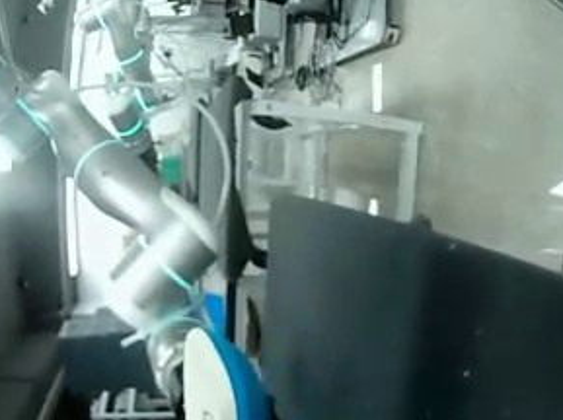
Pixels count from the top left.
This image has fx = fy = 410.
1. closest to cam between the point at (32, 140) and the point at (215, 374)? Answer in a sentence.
In the comparison between the point at (32, 140) and the point at (215, 374), the closer to the camera is the point at (215, 374).
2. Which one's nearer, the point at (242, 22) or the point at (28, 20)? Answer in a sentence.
Of the point at (242, 22) and the point at (28, 20), the camera is closer to the point at (242, 22).
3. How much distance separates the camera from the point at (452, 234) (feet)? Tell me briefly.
The point at (452, 234) sits 4.4 ft from the camera.
